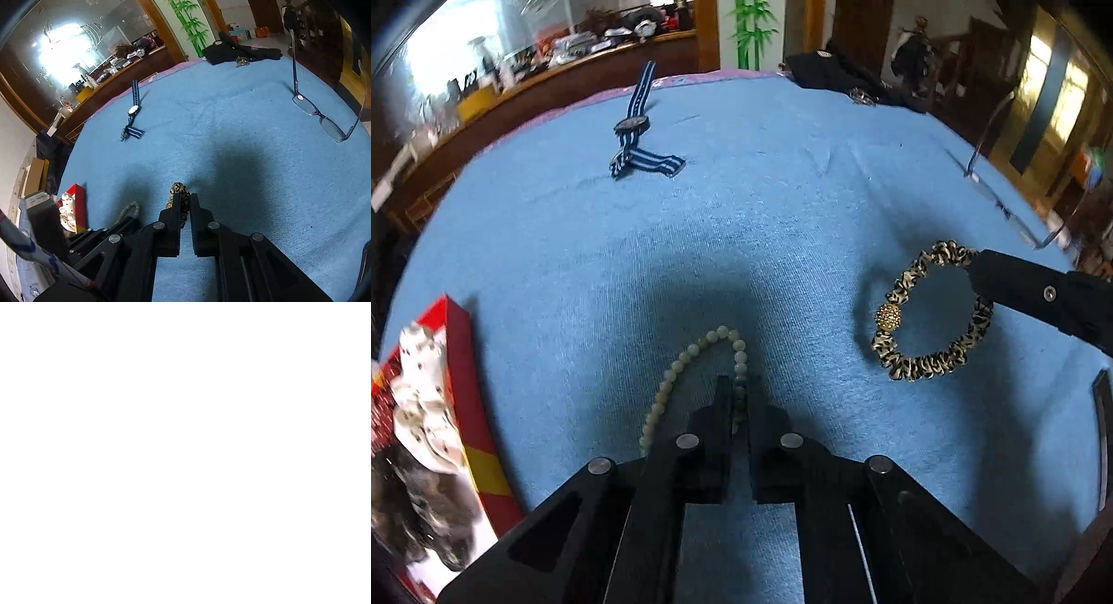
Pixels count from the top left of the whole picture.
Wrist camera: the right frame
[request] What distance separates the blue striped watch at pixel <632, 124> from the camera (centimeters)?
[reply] In this image, the depth of the blue striped watch at pixel <632, 124> is roughly 25.1 centimeters.
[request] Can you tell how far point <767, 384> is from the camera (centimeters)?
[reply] Relative to the camera, point <767, 384> sits at a depth of 12.9 centimeters.
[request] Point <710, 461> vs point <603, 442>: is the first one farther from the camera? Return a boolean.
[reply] false
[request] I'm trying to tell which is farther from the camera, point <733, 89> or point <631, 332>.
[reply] Given point <733, 89> and point <631, 332>, the farther one from the lens is point <733, 89>.
